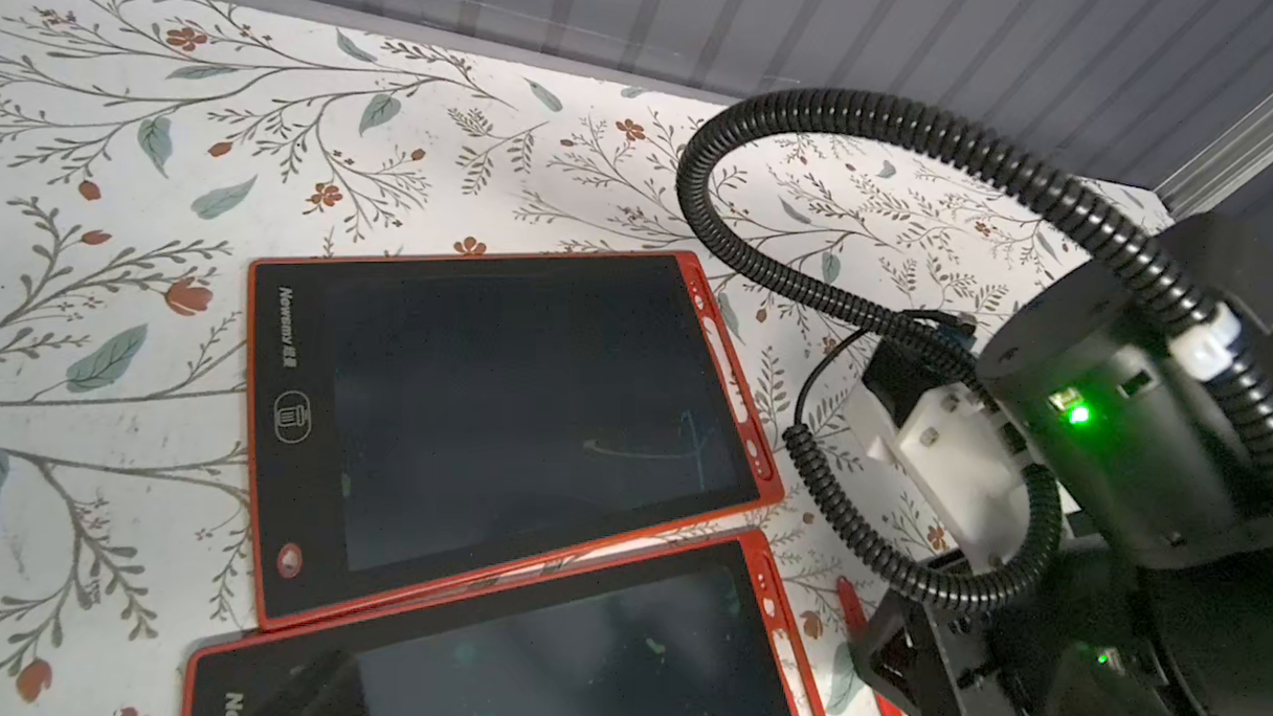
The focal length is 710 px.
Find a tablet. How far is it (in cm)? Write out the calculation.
Position in the image: (505, 412)
Endpoints: (251, 446), (756, 413)
Apparent size = sqrt((756 - 251)^2 + (446 - 413)^2) = 506 px
True size: about 22.4 cm
Depth = focal length * true size / apparent size = 710 * 22.4 / 506 = 31.4 cm
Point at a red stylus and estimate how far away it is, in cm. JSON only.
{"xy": [846, 591], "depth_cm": 33.6}
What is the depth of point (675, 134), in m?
0.471
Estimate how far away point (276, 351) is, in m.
0.286
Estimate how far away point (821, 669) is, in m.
0.310
